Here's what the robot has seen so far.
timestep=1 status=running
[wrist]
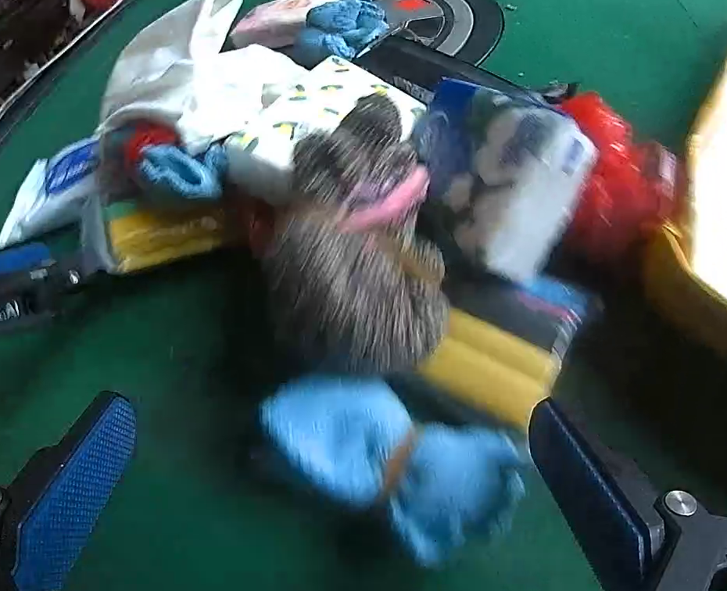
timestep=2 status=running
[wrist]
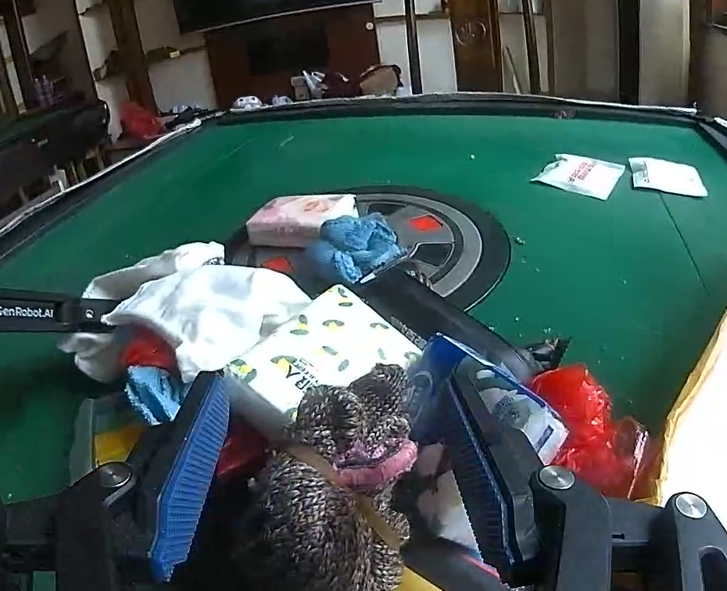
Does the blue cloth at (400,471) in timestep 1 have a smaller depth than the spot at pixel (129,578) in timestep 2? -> Nope.
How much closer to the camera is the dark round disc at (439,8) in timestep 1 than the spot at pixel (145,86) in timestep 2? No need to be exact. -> 2449 mm.
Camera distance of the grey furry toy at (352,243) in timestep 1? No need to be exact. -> ~142 mm.
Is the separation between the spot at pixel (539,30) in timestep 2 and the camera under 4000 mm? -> Yep.
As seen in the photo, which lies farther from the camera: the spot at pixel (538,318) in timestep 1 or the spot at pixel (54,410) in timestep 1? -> The spot at pixel (54,410) in timestep 1.
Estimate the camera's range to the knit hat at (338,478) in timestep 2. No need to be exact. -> ~131 mm.
